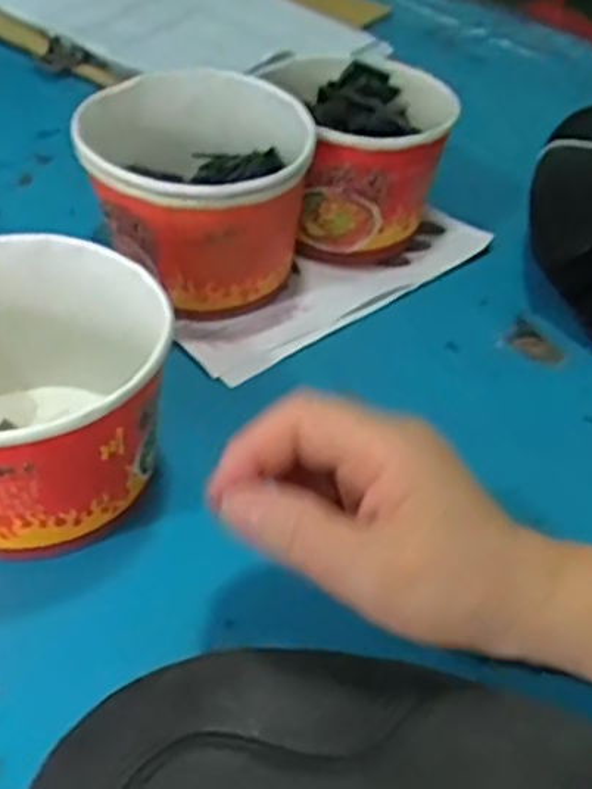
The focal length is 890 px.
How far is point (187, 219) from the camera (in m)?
0.434
